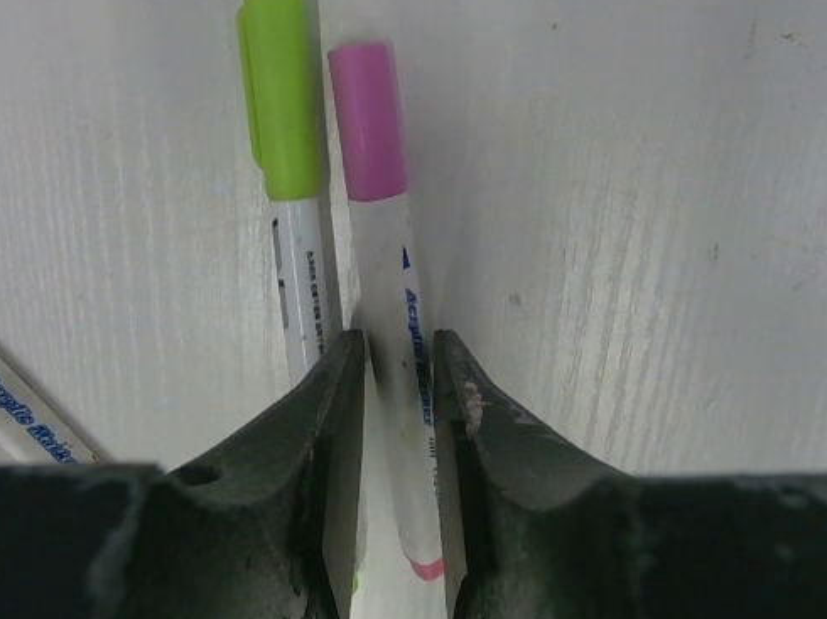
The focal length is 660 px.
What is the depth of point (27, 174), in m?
0.146
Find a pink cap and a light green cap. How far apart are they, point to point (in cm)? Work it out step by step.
Pink cap: at (360, 68), depth ≈ 13.0 cm
Light green cap: at (270, 21), depth ≈ 12.6 cm
Gap in the image plane ≈ 1.9 cm
Depth gap = 13.0 - 12.6 = 0.4 cm
Straight-line distance = √(gap in the image plane² + depth gap²) = √(1.9² + 0.4²) = 1.9 cm
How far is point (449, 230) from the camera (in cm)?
14.3
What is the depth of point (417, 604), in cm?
17.0
